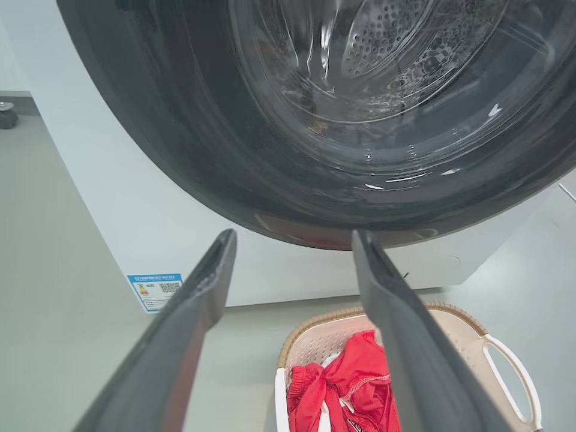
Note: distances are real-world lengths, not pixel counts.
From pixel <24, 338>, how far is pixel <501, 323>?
Approx. 0.867 meters
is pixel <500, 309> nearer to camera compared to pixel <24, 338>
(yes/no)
No
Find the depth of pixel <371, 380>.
Approx. 0.365 meters
